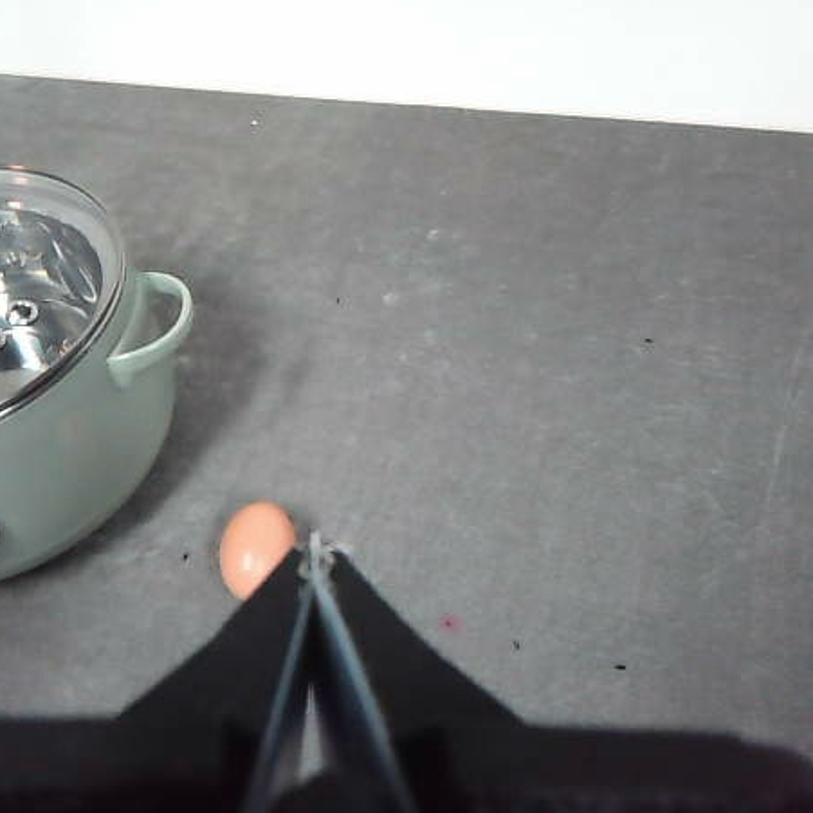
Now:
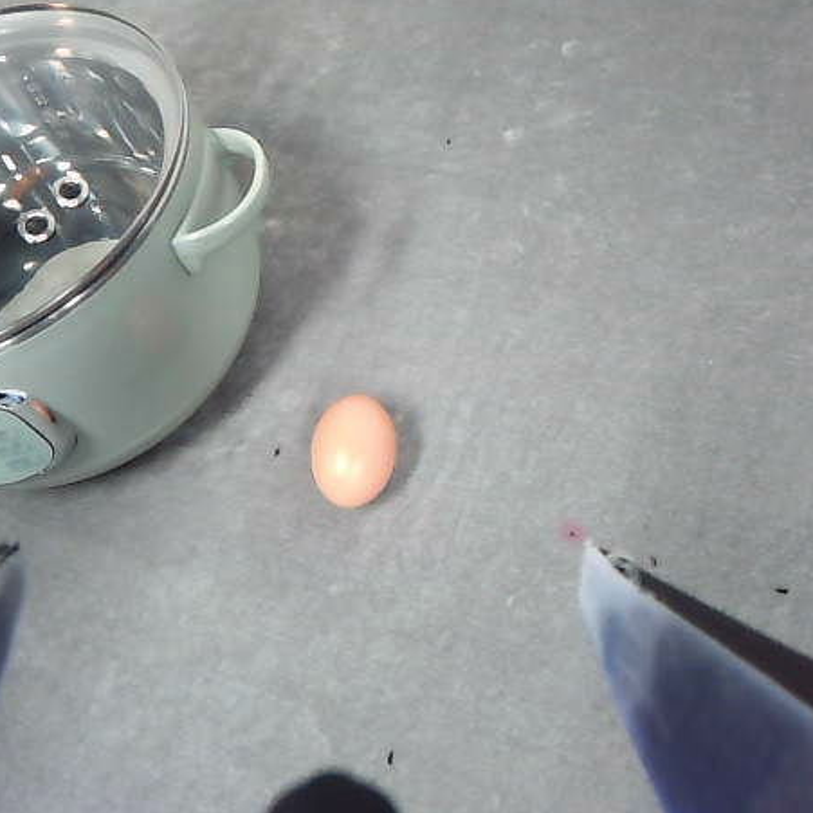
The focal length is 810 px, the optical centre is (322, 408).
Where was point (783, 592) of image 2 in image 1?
[621, 668]
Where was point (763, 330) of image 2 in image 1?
[594, 456]
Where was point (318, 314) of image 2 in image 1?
[224, 437]
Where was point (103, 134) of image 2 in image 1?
[44, 275]
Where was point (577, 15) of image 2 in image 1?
[440, 210]
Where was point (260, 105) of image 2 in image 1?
[174, 263]
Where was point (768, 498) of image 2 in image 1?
[606, 590]
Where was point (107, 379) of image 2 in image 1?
[36, 478]
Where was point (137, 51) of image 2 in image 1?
[81, 210]
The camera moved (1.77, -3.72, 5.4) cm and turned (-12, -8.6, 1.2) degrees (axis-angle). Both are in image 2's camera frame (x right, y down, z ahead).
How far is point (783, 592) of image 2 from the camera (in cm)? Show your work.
Same point in image 1: (621, 668)
Lens distortion: small
Without the rotation = (621, 668) rotated by (12, 8.6, -1.2) degrees = (755, 494)
Parallax in y = 494 - 592 = -98 px
Pixels from centre = 494 - 408 = 86 px
Depth = (focal length * move down - pixels from centre * move ahead) / parallax = (810 * (-3.72) - 86 * 5.4) / (-98) = (-3013.2 - 464.4) / (-98) = -3477.6 / (-98) = 35.5 cm
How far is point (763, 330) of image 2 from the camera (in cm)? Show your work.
Same point in image 1: (594, 456)
Lens distortion: small
Without the rotation = (594, 456) rotated by (12, 8.6, -1.2) degrees = (741, 275)
Parallax in y = 275 - 330 = -55 px
Pixels from centre = 275 - 408 = -133 px
Depth = (focal length * move down - pixels from centre * move ahead) / parallax = (810 * (-3.72) - (-133) * 5.4) / (-55) = (-3013.2 - (-718.2)) / (-55) = -2295 / (-55) = 41.7 cm
